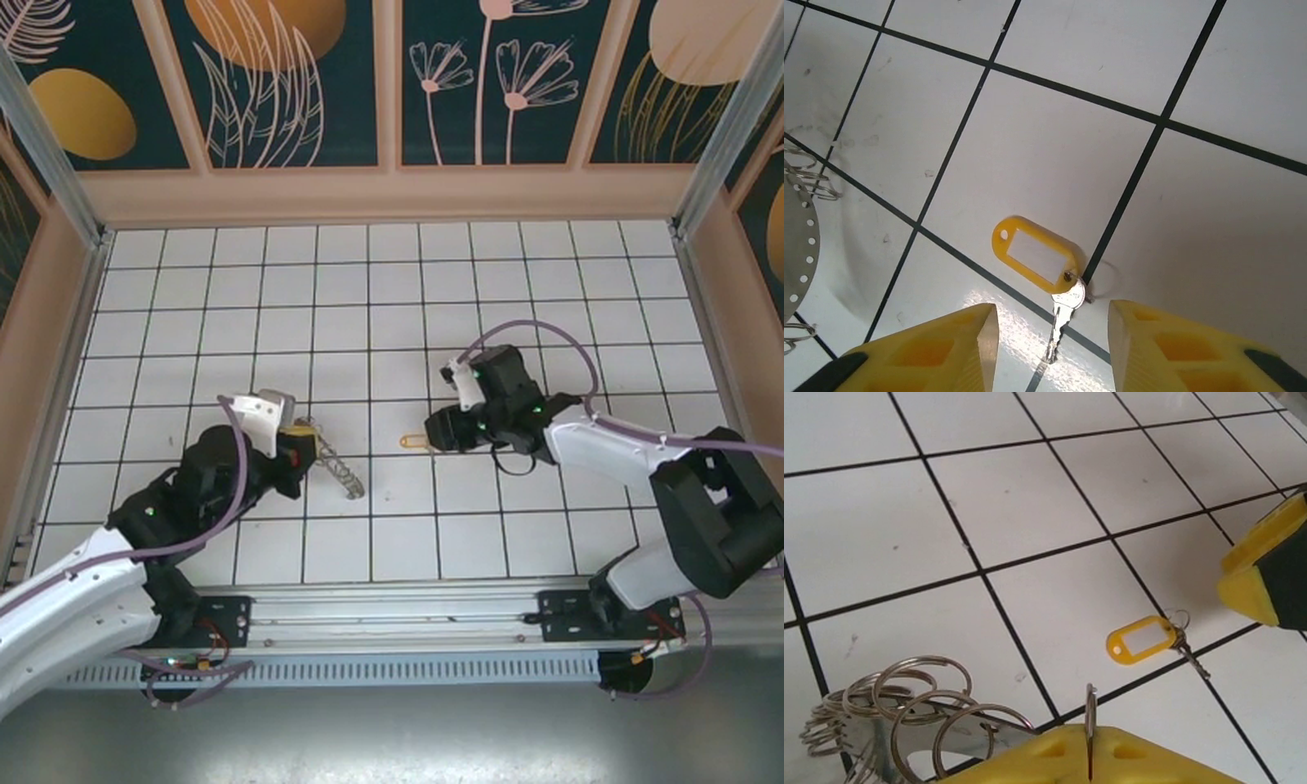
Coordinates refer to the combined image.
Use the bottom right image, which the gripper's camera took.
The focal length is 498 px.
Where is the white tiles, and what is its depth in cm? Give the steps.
Position in the image: (932, 518)
Endpoints: (784, 549), (945, 507)
Size in pixels = sqrt((945 - 784)^2 + (549 - 507)^2) = 166 px
Actual size: about 9.4 cm
Distance from the camera = focal length * actual size / size in pixels = 498 * 9.4 / 166 = 28.2 cm
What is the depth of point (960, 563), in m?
0.30
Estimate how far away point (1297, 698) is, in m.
0.32
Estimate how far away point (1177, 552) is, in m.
0.37
